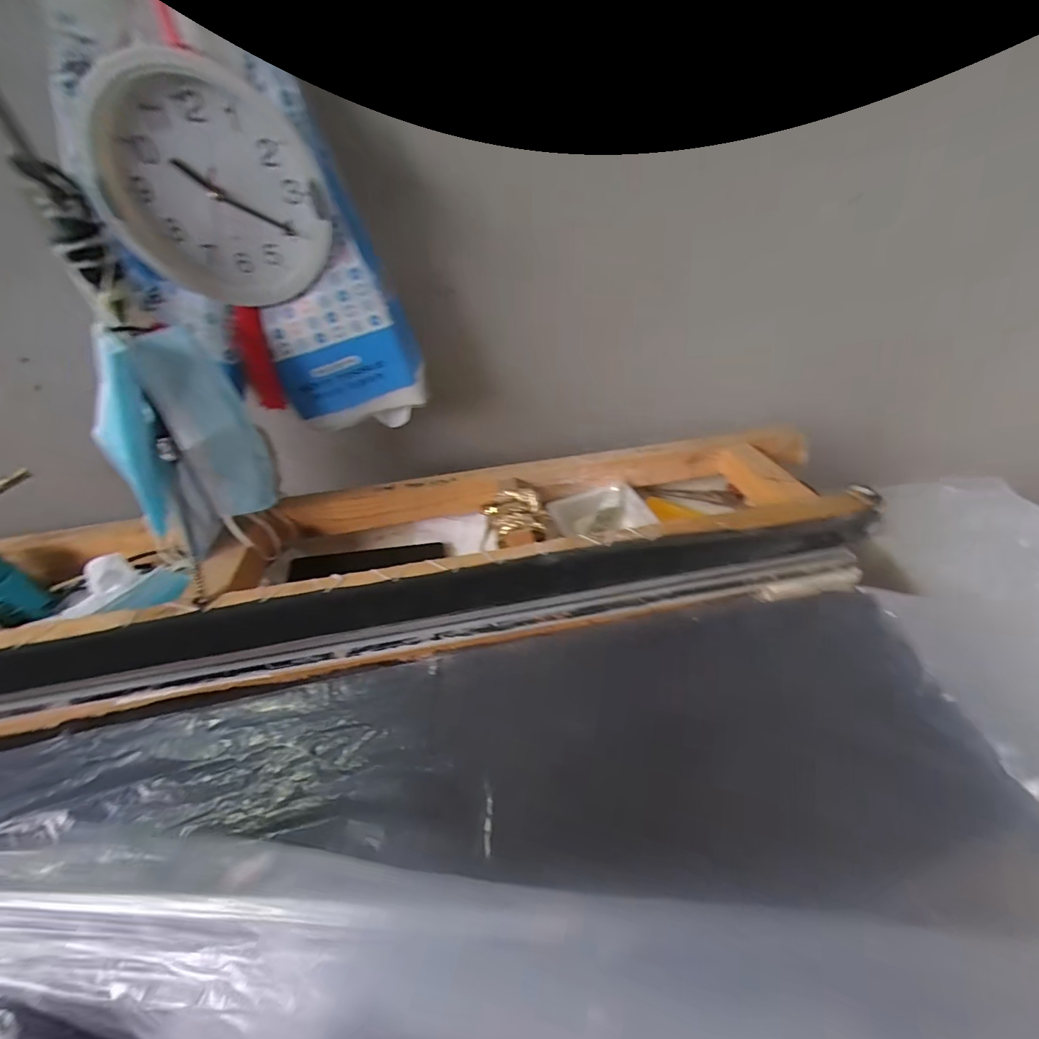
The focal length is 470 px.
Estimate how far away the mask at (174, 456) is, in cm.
40.4
